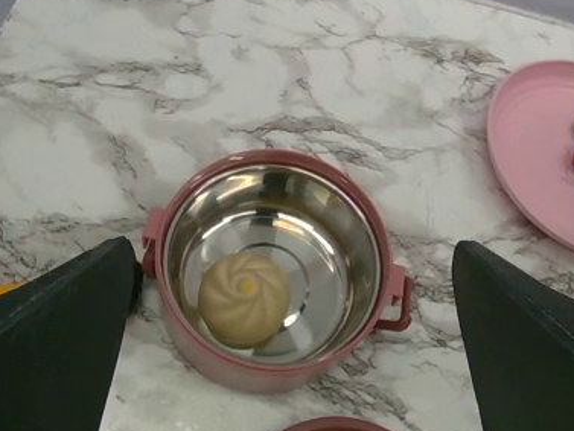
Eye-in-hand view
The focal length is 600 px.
The pink plate at (x=542, y=99) would fall on which page of a book spread, right or left, if the image is printed as-is?
Answer:
right
If the image were cropped to keep only x < width / 2, would the part of the pink plate at (x=542, y=99) be cut out?
Answer:
yes
